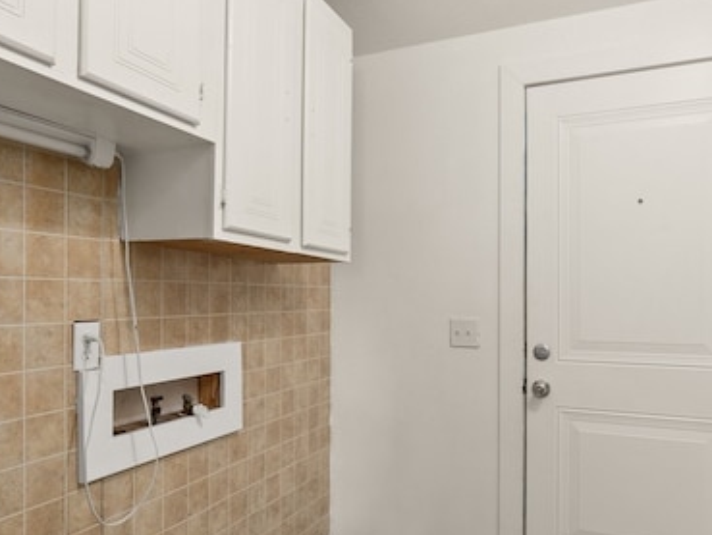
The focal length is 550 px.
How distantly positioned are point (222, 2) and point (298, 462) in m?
1.71

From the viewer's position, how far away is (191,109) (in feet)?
4.36

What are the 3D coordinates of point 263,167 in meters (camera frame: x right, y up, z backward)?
(-0.26, 0.28, -1.58)

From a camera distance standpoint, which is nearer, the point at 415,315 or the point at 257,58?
the point at 257,58

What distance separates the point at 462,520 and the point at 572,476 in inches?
19.7

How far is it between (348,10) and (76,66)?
146 cm

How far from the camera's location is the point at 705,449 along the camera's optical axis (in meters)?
1.93

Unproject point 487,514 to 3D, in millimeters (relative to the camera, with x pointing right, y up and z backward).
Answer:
(548, -1032, -2228)

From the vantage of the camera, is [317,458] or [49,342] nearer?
[49,342]

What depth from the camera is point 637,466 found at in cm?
202

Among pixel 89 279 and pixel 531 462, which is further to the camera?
pixel 531 462

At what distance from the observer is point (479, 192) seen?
234 cm

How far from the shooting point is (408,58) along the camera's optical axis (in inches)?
99.6

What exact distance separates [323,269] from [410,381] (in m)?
0.65

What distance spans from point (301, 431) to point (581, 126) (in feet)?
5.51

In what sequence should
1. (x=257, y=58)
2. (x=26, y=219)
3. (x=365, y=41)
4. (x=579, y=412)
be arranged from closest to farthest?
(x=26, y=219), (x=257, y=58), (x=579, y=412), (x=365, y=41)

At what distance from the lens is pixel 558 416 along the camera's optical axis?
2.15m

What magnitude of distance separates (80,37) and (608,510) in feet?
7.34

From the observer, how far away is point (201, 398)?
1859mm

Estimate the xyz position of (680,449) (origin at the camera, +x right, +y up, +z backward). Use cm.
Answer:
(120, -67, -196)

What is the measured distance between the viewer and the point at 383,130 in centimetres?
256

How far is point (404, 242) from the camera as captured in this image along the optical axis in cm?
248

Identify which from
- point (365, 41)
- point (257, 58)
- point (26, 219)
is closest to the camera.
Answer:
point (26, 219)
